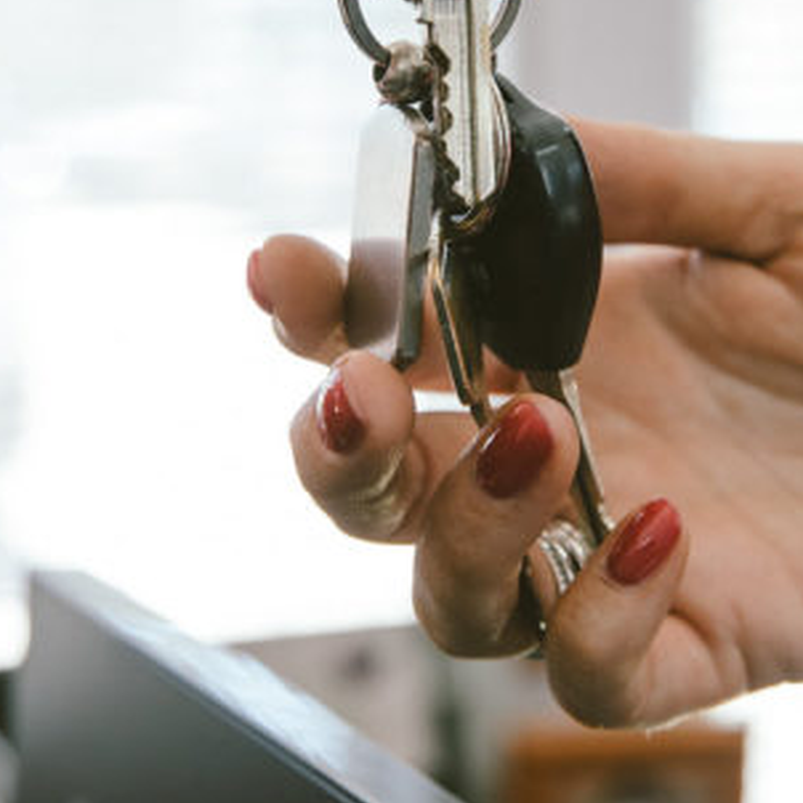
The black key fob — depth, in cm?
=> 39.4 cm
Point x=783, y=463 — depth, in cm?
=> 51.7 cm
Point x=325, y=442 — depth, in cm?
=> 41.0 cm
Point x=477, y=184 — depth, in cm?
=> 39.3 cm
